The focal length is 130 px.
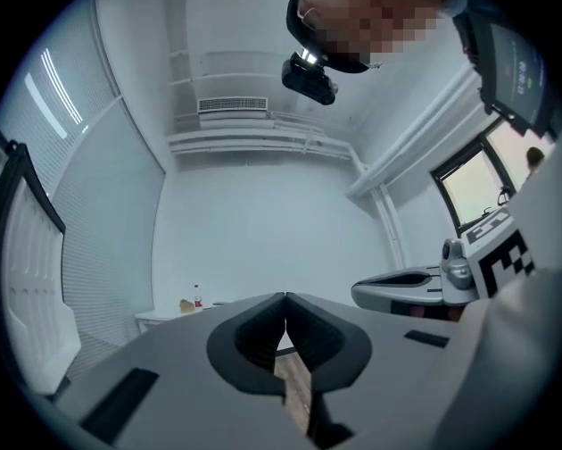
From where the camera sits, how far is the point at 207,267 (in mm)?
1353

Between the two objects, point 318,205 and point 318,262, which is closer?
point 318,262

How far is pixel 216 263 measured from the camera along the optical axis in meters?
1.391

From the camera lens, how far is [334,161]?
7.839ft

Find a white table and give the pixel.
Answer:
(166, 314)

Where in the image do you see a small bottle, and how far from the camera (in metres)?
(198, 298), 0.989 metres

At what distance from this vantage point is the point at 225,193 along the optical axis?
1.712m

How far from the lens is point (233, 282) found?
4.494 ft

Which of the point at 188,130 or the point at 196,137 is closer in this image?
the point at 196,137

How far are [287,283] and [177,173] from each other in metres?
2.174

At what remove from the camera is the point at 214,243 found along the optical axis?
1461 millimetres

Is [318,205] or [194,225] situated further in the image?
[318,205]

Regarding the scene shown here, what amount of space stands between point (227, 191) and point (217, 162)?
1.921 ft

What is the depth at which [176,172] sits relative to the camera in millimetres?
1608

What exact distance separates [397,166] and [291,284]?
210.1cm

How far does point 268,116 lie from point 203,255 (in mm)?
2061

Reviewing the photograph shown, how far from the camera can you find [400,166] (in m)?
1.523

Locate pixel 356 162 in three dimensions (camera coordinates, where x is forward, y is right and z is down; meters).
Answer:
(1.808, 1.162, -0.964)

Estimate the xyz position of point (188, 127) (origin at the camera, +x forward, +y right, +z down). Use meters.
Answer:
(1.544, -1.405, -1.483)
